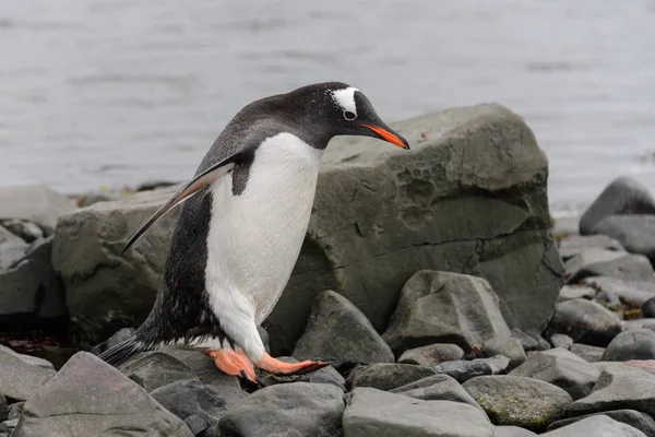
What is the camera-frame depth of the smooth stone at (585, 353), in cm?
1310.2
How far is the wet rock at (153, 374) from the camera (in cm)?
1042.2
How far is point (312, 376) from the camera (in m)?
10.75
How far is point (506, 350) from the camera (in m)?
12.09
